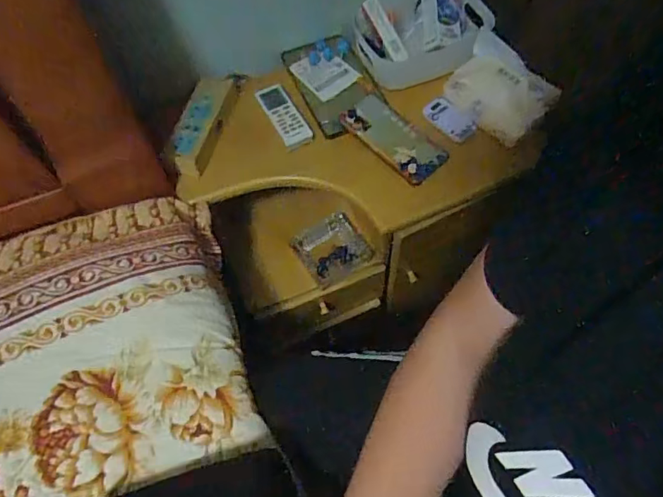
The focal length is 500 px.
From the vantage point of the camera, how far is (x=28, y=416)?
537 mm

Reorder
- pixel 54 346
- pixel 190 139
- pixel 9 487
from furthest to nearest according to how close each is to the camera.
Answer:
pixel 190 139, pixel 54 346, pixel 9 487

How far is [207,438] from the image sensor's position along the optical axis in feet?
1.738

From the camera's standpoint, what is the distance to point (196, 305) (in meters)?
0.603

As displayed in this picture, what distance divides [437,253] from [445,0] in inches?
16.24

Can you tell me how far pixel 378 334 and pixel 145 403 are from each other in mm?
517

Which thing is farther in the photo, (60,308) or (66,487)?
(60,308)

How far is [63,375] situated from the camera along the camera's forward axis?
558 millimetres

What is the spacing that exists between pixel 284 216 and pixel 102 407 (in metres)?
0.417

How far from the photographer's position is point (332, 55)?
0.862 m

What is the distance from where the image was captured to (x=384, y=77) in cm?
81.0

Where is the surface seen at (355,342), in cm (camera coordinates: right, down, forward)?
(4.7, 18.2, 96.4)

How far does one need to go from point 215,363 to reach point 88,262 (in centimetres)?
20.8

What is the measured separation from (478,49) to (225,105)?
39.6 cm

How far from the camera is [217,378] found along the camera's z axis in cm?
55.8

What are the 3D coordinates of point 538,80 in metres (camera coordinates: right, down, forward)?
(0.305, -0.249, 0.732)

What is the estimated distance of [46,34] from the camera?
0.540 m

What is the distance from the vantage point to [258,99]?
77.8cm

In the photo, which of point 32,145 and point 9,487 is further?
point 32,145

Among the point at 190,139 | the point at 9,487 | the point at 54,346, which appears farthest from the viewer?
the point at 190,139

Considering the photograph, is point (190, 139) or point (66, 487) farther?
point (190, 139)

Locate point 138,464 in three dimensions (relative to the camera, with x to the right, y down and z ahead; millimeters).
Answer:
(-202, 225, 518)

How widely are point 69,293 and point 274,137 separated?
384 mm
